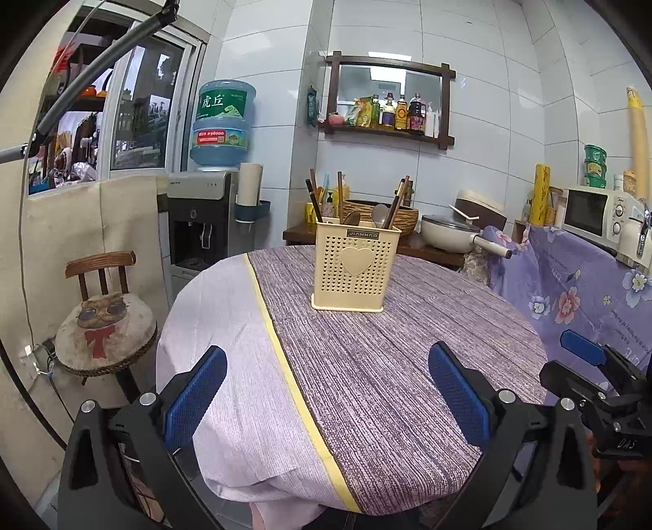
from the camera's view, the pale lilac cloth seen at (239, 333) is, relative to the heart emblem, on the left.
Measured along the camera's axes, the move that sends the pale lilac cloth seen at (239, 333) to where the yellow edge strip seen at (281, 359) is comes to 7.1 centimetres right, 2.3 centimetres down and 3.9 centimetres back.
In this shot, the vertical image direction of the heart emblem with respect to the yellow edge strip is up.
